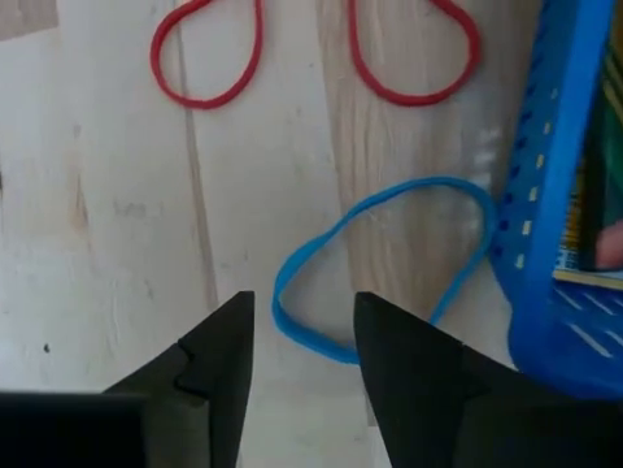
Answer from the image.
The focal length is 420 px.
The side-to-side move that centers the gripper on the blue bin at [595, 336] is 55 millimeters to the right.
